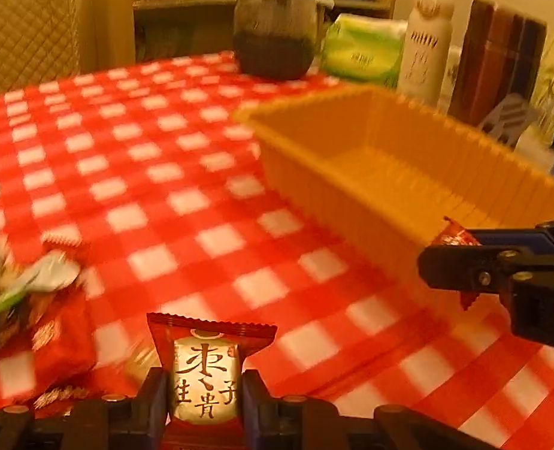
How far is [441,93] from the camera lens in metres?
0.683

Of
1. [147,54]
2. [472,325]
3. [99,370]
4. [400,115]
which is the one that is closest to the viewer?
[99,370]

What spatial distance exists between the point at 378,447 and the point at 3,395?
0.215 m

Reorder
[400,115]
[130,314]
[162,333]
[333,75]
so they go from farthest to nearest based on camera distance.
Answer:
1. [333,75]
2. [400,115]
3. [130,314]
4. [162,333]

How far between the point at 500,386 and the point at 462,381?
1.23 inches

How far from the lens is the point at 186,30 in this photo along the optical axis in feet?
4.708

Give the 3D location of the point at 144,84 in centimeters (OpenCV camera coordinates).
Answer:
(-18.3, -20.5, 60.1)

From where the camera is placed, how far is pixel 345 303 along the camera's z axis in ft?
0.980

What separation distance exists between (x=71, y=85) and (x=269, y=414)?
0.622m

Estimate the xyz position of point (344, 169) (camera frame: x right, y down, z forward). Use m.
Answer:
(0.068, -0.056, 0.448)

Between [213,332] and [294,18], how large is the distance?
566 mm

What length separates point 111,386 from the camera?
0.222 metres

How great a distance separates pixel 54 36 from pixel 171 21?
473 millimetres

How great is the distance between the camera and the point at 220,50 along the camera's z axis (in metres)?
1.525

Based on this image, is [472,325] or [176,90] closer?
[472,325]

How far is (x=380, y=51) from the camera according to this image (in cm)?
69.0

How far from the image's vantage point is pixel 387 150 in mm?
483

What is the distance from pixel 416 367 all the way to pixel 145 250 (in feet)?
0.671

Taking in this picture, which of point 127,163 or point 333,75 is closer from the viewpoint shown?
point 127,163

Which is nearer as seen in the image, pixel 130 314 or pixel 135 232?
pixel 130 314

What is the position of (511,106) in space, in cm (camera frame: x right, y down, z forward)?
(29.1, -14.8, 48.3)

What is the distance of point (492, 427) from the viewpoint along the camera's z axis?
9.03 inches

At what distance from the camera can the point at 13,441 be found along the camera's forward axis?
6.8 cm
